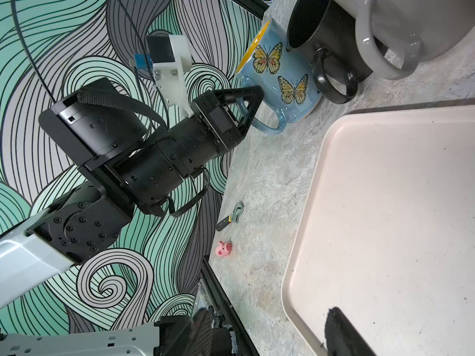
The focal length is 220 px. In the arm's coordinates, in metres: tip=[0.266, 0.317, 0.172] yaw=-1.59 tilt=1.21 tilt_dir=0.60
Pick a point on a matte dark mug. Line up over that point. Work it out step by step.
Matte dark mug: at (320, 31)
Spot straight below the gripper: (437, 311)
Error right in the picture ≈ -0.006 m
Error up in the picture ≈ 0.249 m
Picture right, in the arm's axes = (cos(yaw), sin(yaw)) = (cos(-1.59), sin(-1.59)) = (-0.019, -1.000)
Picture up, in the arm's axes = (-sin(yaw), cos(yaw)) = (1.000, -0.019)
Move = error right · picture right + error up · picture up = -0.006 · (-0.019, -1.000) + 0.249 · (1.000, -0.019) = (0.249, 0.001) m
New position = tip + move = (0.266, 0.317) + (0.249, 0.001) = (0.515, 0.318) m
Length of the move = √(0.249² + 0.001²) = 0.249 m
Lined up already (within 0.02 m)? 0.249 ≥ 0.02, so no
